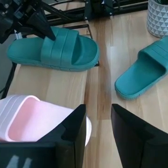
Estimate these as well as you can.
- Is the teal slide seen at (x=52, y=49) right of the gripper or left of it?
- Left.
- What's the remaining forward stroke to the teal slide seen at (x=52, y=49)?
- Around 26.4 centimeters.
